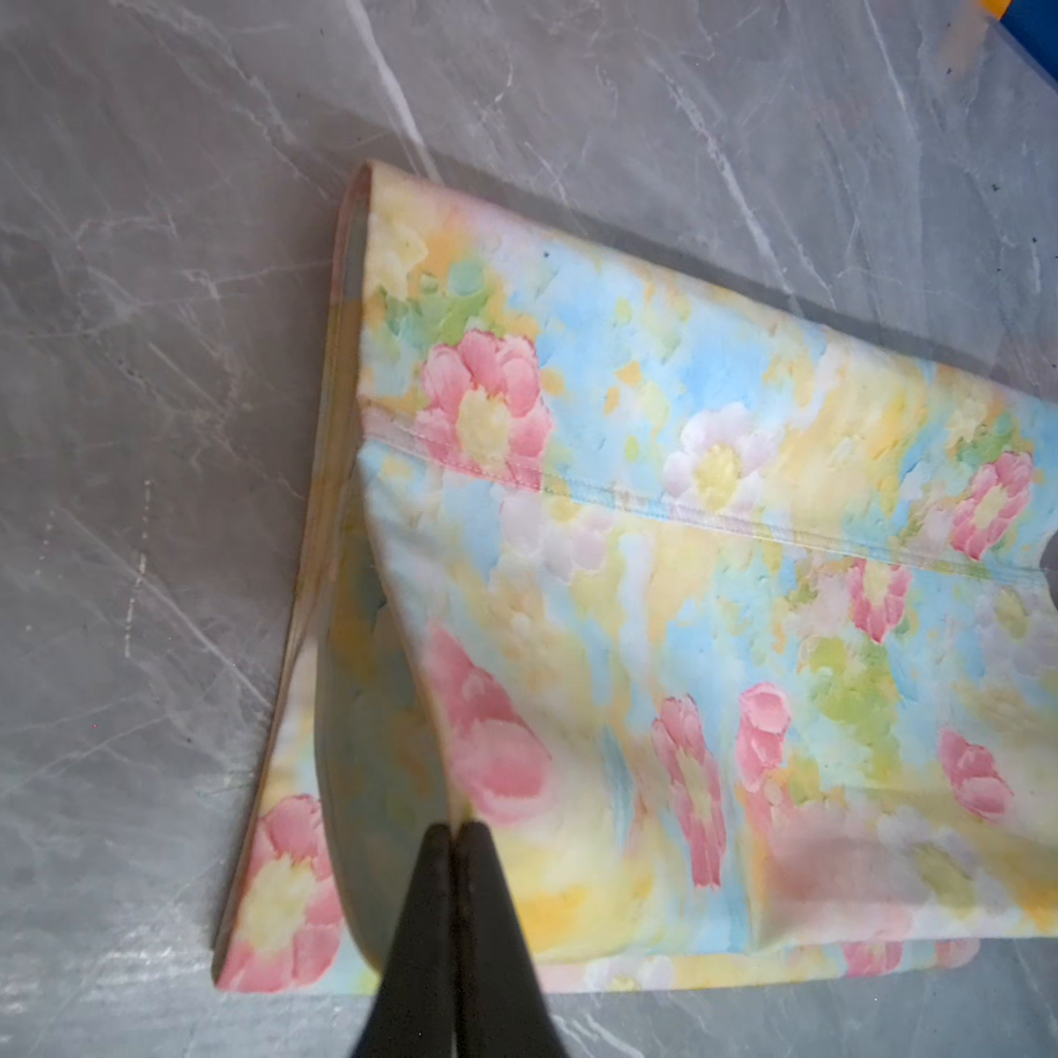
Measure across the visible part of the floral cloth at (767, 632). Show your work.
Physical size ~ 22.6 cm
Edge pixels: (709, 986), (819, 326)
Size in pixels = sqrt((819 - 709)**2 + (986 - 326)**2) = 669 px
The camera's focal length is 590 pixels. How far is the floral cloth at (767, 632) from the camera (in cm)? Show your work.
Depth = focal length * physical size / size in pixels = 590 * 22.6 / 669 = 19.9 cm
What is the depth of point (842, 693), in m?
0.23
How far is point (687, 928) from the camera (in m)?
0.15
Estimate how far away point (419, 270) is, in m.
0.15
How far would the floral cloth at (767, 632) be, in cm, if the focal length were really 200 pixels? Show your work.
Depth = focal length * physical size / size in pixels = 200 * 22.6 / 669 = 6.8 cm
